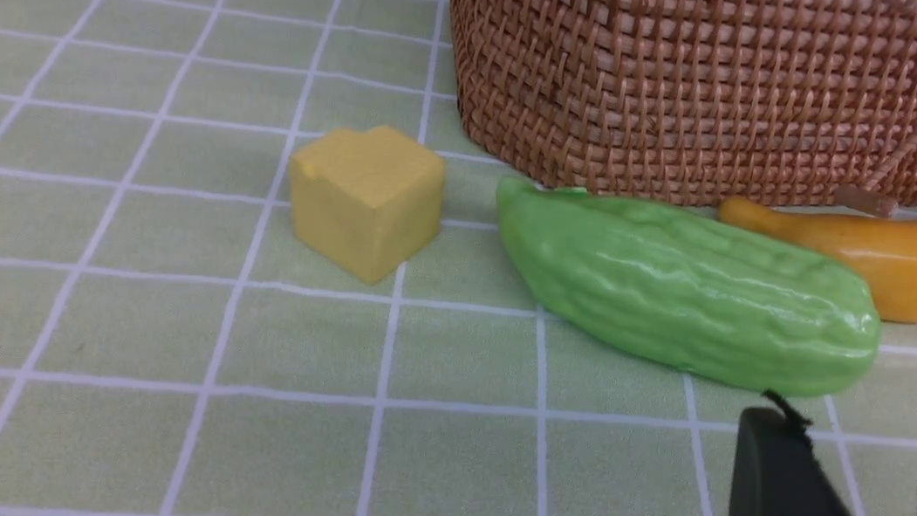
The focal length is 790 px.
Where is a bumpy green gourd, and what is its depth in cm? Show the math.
Position in the image: (704, 296)
Endpoints: (500, 231), (877, 352)
Size in pixels = sqrt((877 - 500)^2 + (352 - 231)^2) = 396 px
Actual size ≈ 12.3 cm
Depth = focal length * actual size / size in pixels = 790 * 12.3 / 396 = 24.5 cm
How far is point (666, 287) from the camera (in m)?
0.231
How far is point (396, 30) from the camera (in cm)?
36.2
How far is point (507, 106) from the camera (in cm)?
29.5
